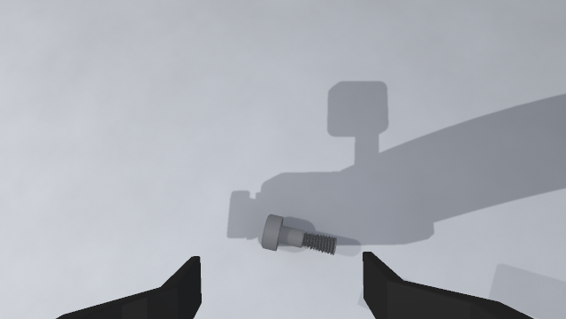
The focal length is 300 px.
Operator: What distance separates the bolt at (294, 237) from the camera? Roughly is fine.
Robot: 195 millimeters
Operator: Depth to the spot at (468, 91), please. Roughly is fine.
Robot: 247 millimeters
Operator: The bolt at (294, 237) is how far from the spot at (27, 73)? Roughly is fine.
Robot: 272 millimeters
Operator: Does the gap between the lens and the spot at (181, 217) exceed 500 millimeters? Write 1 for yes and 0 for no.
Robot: 0
